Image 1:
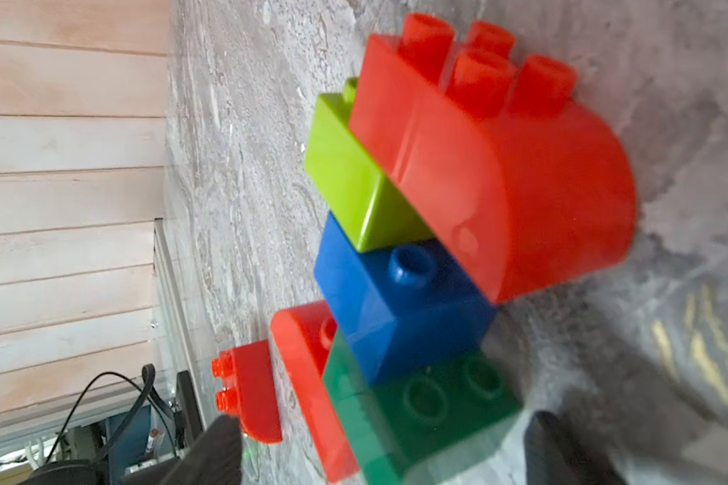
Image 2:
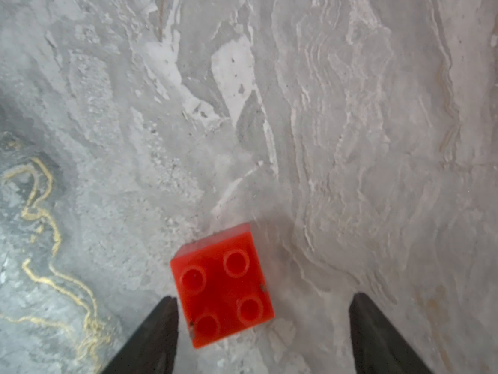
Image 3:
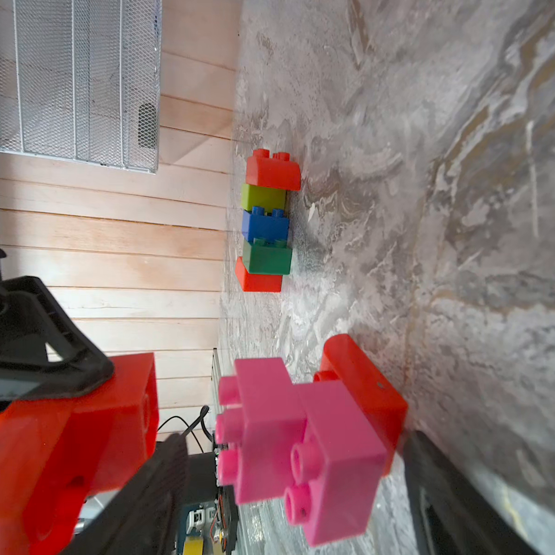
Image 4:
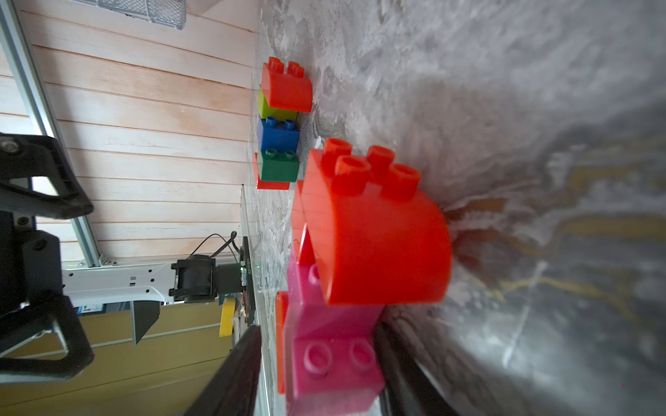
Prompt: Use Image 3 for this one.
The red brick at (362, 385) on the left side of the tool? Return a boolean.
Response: False

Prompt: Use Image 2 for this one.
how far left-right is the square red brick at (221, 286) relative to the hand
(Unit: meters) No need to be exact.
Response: 0.02 m left

